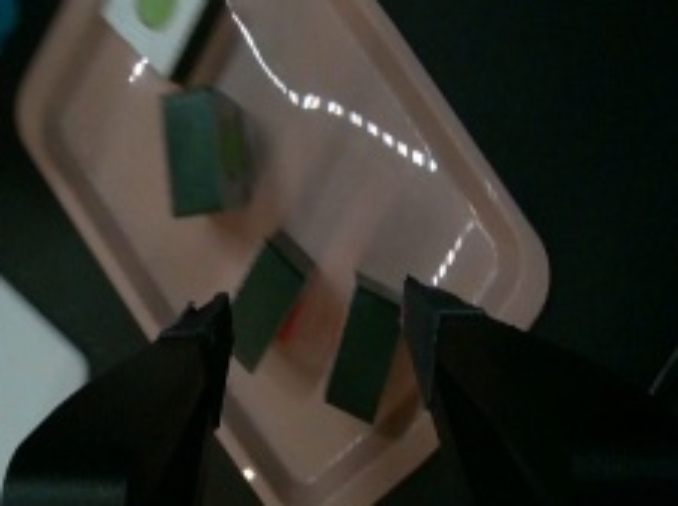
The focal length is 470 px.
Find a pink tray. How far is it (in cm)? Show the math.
Position in the image: (366, 164)
Opposite edges: (118, 290), (426, 79)
Apparent size = √((426 - 118)² + (290 - 79)²) = 373 px
Physical size ≈ 15.3 cm
Depth = focal length · physical size / apparent size = 470 · 15.3 / 373 = 19.3 cm
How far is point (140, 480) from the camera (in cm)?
7.7
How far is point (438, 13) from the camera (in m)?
0.200
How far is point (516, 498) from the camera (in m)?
0.106
